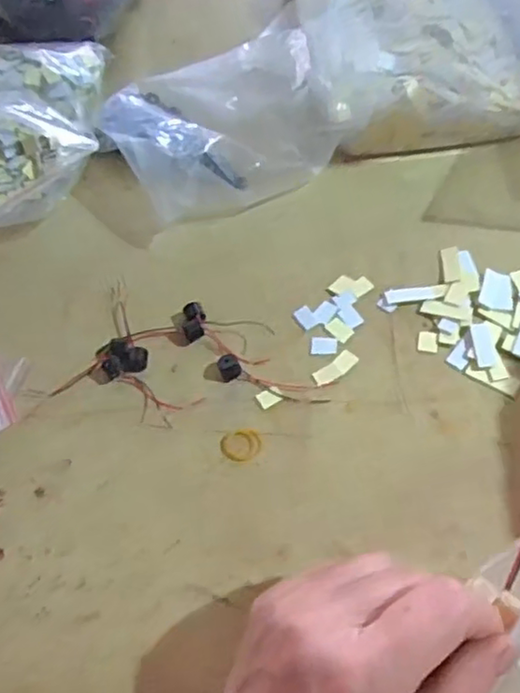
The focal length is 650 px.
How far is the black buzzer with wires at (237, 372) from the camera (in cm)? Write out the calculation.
Edge pixels: (218, 356), (329, 402)
Physical size ≈ 6.6 cm
Apparent size = √((329 − 218)² + (402 − 356)²) = 120 px
Depth = focal length × physical size ÷ apparent size = 650 × 6.6 ÷ 120 = 35.8 cm
